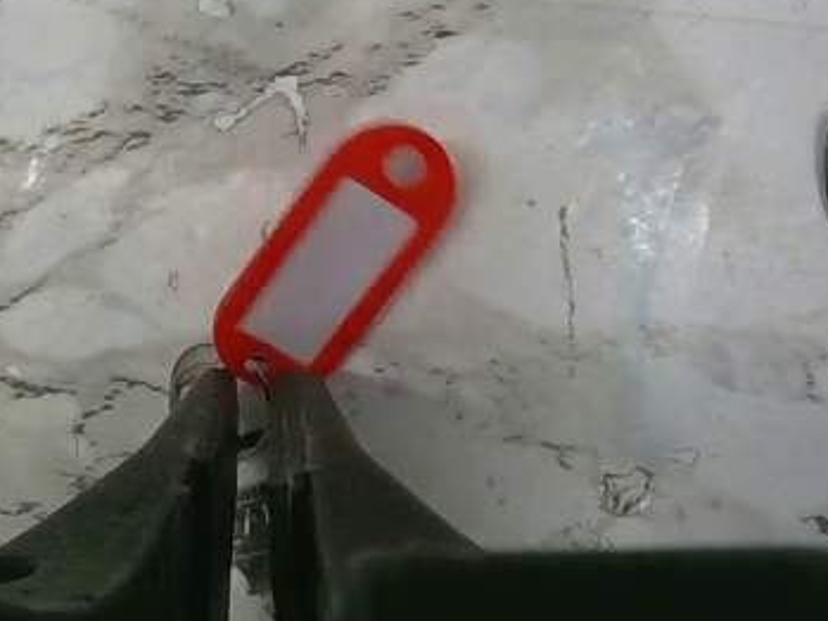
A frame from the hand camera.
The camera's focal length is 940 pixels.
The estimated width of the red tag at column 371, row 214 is 0.022 metres.
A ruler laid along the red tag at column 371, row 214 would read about 0.049 metres.
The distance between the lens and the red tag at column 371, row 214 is 0.151 metres.
